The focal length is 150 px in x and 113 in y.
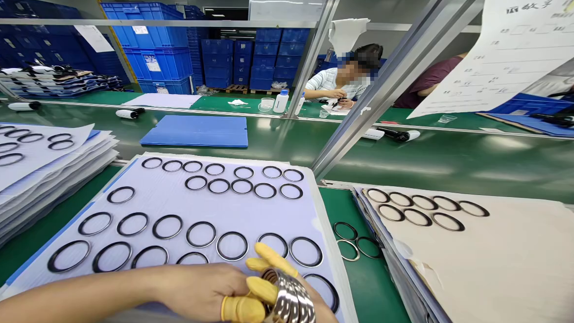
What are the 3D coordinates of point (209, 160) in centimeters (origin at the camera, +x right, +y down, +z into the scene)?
(-22.0, -0.3, 41.1)

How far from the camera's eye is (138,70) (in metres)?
0.953

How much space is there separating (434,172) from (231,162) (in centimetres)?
85.3

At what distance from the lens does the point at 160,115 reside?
2.665 ft

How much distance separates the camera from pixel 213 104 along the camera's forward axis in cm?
105.9

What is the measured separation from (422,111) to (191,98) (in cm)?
135.3

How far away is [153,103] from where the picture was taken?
90.6 centimetres

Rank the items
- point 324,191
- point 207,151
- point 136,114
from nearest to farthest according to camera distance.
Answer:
point 324,191 → point 136,114 → point 207,151

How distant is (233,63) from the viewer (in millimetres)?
3516

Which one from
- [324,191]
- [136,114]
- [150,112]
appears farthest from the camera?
[150,112]

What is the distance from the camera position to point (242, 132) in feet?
2.456

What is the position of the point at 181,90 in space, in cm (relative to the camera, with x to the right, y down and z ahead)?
(-96.1, -89.3, 119.9)

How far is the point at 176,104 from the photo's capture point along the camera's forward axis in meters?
0.942

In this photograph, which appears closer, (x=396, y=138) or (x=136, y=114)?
(x=136, y=114)

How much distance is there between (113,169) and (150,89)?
1.349m

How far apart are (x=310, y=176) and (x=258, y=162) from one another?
150 millimetres

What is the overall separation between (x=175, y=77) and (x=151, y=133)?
39.36 inches

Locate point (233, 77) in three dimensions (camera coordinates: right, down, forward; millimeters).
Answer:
(-1345, -2922, 3686)

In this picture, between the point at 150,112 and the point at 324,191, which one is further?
the point at 150,112

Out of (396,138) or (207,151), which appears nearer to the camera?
(396,138)

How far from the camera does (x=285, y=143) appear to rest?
1232 mm

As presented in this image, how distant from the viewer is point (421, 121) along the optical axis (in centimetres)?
148.2

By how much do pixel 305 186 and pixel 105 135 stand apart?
0.665 metres
